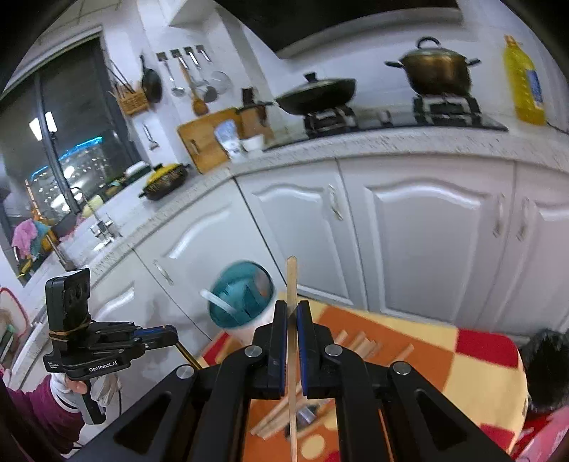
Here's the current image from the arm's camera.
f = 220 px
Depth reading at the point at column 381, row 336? 32.7cm
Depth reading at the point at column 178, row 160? 111.8cm
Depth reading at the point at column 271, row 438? 24.3cm
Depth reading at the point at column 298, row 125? 110.7cm
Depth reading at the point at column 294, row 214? 75.4cm
